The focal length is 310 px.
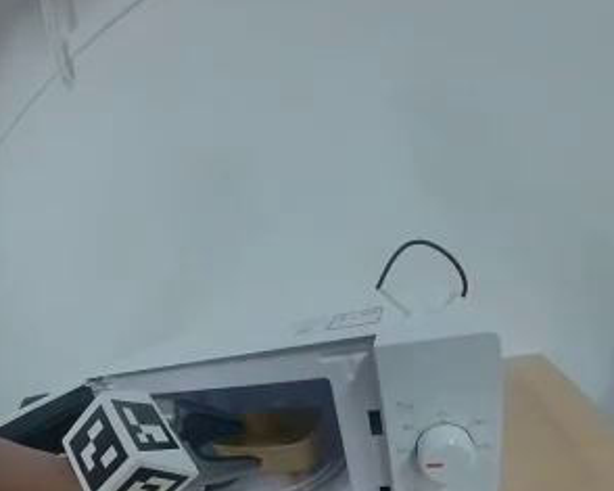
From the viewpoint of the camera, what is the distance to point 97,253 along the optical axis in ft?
3.180

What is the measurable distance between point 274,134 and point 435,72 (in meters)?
0.396

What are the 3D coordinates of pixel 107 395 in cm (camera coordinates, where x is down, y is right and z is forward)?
(10.1, -14.6, 18.3)

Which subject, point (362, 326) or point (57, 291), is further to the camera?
point (57, 291)

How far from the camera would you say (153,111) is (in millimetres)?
899

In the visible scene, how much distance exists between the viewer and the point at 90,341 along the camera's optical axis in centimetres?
99.9

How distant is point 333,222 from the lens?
2.507 feet

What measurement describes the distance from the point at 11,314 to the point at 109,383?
1.505 m

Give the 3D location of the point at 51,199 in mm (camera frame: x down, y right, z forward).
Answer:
(-240, -958, 1036)

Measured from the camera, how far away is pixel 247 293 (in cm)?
82.2

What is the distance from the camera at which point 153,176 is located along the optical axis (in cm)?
89.7

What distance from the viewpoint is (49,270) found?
1053mm

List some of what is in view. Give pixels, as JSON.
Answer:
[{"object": "container", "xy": [278, 433]}]

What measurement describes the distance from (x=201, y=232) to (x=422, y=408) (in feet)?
2.570

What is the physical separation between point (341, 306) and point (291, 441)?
44.6 centimetres

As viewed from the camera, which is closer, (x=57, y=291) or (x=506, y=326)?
(x=506, y=326)

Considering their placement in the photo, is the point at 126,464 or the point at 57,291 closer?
the point at 126,464

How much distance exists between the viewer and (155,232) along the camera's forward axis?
2.949 ft
